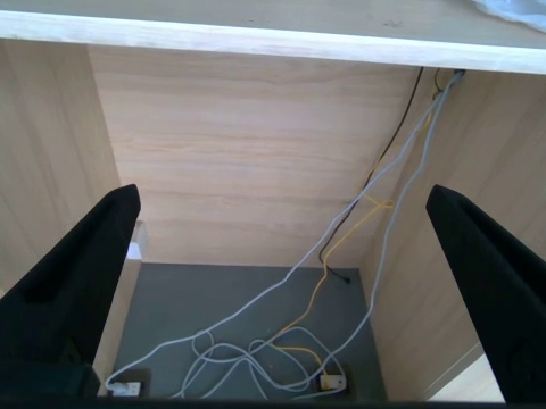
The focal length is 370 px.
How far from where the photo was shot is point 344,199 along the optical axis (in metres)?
1.08

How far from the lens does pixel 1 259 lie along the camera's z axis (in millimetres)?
494

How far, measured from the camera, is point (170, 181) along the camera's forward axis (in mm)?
991

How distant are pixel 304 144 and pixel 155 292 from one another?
65.1 centimetres

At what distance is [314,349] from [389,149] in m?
0.60

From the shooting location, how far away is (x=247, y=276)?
123.6 centimetres

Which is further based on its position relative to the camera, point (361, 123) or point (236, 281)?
point (236, 281)

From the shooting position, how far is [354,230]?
1153 millimetres

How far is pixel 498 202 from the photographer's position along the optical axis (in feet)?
2.21

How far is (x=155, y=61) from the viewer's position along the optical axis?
2.523 feet

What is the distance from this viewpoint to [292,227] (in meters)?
1.16

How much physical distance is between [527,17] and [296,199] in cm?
79.0

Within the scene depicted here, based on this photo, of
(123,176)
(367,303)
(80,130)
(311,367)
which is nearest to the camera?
(80,130)

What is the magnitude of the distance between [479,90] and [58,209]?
2.594 feet

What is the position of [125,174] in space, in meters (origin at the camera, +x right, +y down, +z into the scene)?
(-0.372, -0.074, 0.964)

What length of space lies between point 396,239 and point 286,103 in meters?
0.47

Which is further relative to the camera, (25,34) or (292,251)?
(292,251)

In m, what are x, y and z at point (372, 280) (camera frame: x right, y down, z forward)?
(0.309, 0.236, 1.176)

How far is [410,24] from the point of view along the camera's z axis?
0.29 metres

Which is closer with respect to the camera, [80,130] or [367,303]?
[80,130]

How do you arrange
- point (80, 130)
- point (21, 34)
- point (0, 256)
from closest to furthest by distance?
point (21, 34) → point (0, 256) → point (80, 130)

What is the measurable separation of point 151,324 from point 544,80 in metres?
1.07

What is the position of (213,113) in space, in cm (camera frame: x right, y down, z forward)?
(-13.1, -20.3, 86.0)
